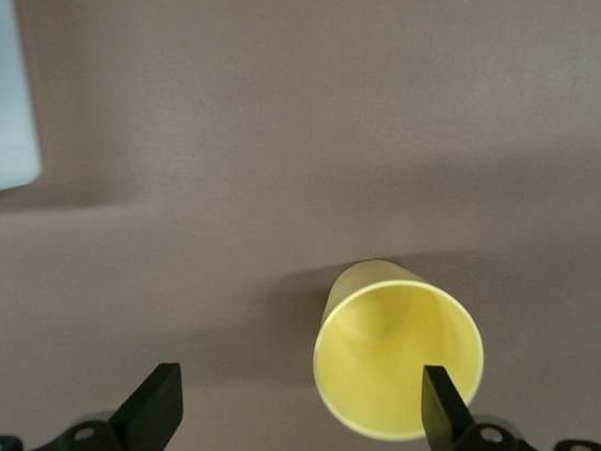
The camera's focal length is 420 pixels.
**Relative to where the hand is now, is the cup left or right?
(A) left
(B) right**
(B) right

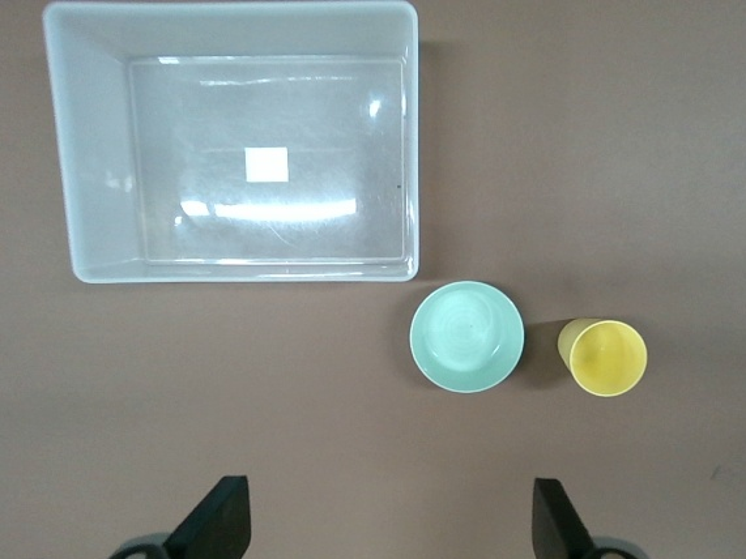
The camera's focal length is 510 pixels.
**Relative to where the hand is now, is the bowl near (465, 332) left or right?
(A) right
(B) left**
(A) right

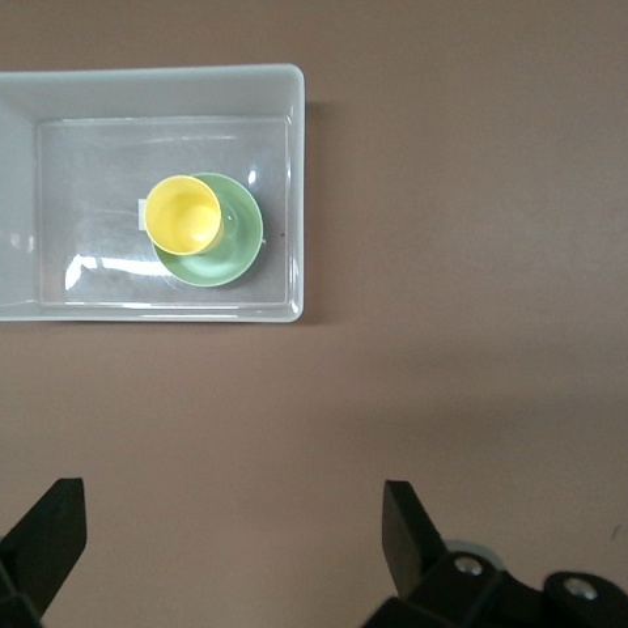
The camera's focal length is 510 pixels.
**Relative to where the hand is now, is the cup near (185, 221) left or right?
(A) left
(B) right**
(A) left

